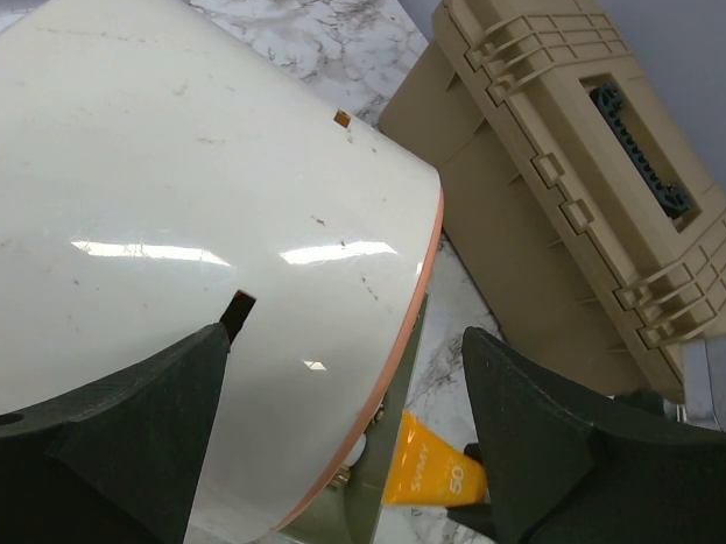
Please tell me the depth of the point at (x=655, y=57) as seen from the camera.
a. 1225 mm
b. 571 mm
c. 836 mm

b

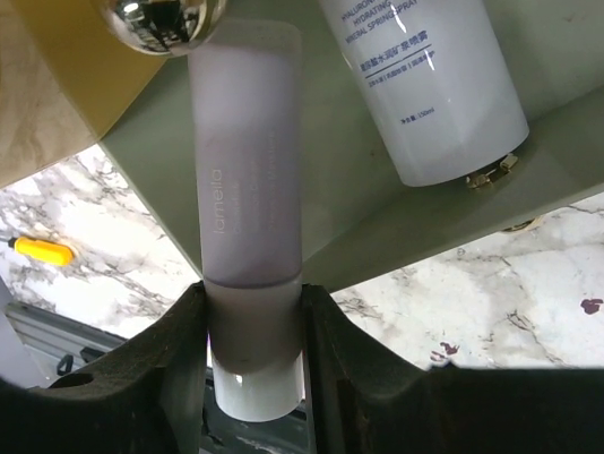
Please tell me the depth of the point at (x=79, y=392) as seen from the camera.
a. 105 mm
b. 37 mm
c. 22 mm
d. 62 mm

d

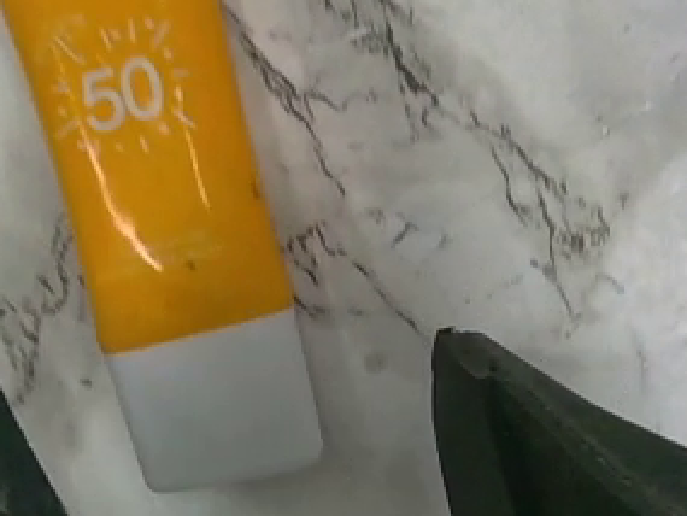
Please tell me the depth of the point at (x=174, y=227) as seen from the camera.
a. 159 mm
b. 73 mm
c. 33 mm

a

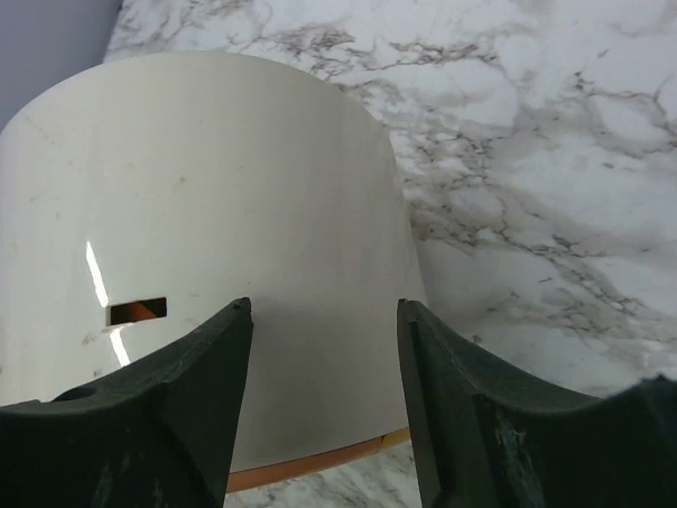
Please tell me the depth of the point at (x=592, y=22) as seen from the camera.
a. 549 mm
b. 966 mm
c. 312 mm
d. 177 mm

c

